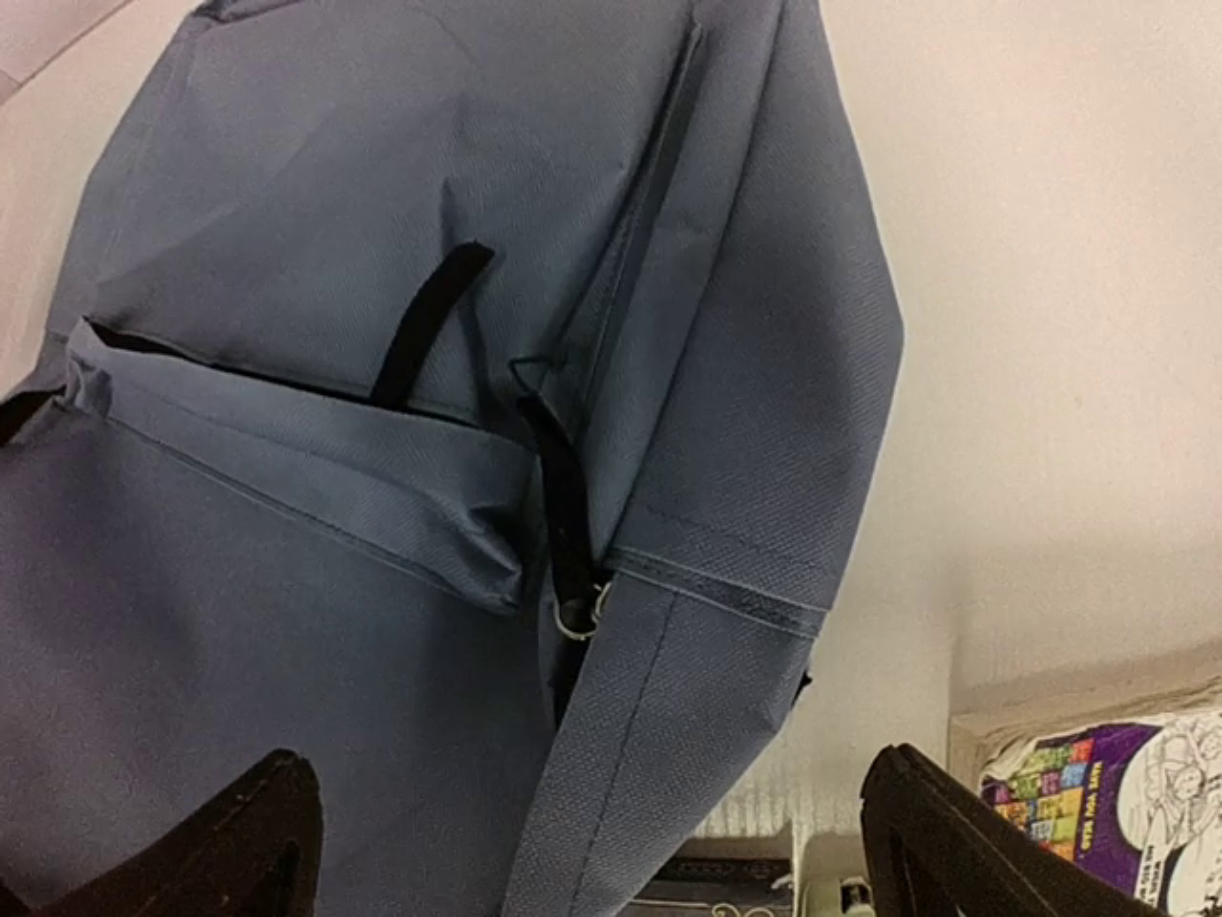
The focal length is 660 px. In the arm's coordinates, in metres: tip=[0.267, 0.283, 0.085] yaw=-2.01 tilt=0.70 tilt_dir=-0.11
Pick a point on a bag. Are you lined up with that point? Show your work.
Bag: pixel (472, 348)
Spot straight below the gripper: (663, 727)
Error right in the image ≈ -0.060 m
Error up in the image ≈ 0.103 m
Image right, in the arm's axes = (cos(yaw), sin(yaw)) = (cos(-2.01), sin(-2.01)) = (-0.425, -0.905)
Image up, in the arm's axes = (-sin(yaw), cos(yaw)) = (0.905, -0.425)
Move = error right × image right + error up × image up = -0.060 × (-0.425, -0.905) + 0.103 × (0.905, -0.425) = (0.119, 0.011) m
New position = tip + move = (0.267, 0.283) + (0.119, 0.011) = (0.386, 0.294) m
Length of the move = √(0.119² + 0.011²) = 0.120 m
Lined up (within 0.02 m)? 0.120 ≥ 0.02, so no
